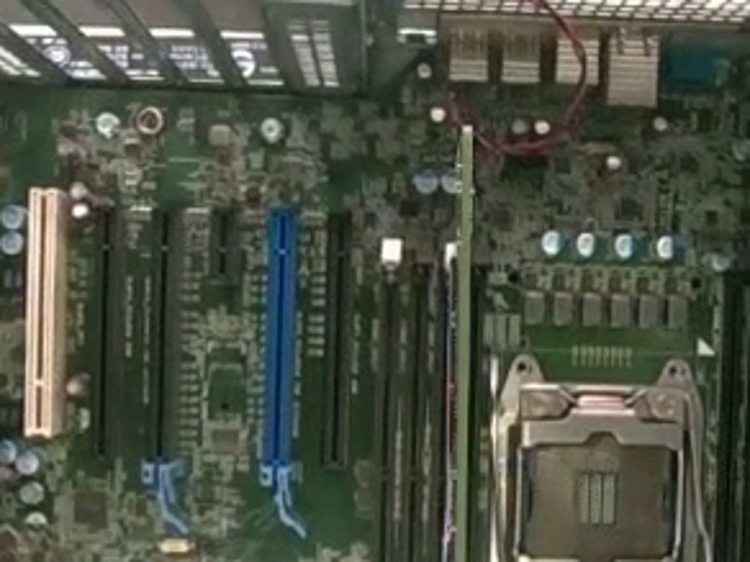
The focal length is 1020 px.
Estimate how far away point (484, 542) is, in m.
0.36
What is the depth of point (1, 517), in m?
0.36
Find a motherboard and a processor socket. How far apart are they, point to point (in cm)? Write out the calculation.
Motherboard: pixel (327, 375), depth ~ 35.4 cm
Processor socket: pixel (597, 509), depth ~ 36.6 cm
Difference in the image plane ~ 10.8 cm
Depth difference = 36.6 - 35.4 = 1.2 cm
Straight-line distance = sqrt(difference in the image plane**2 + depth difference**2) = sqrt(10.8**2 + 1.2**2) = 10.9 cm
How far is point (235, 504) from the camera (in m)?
0.36
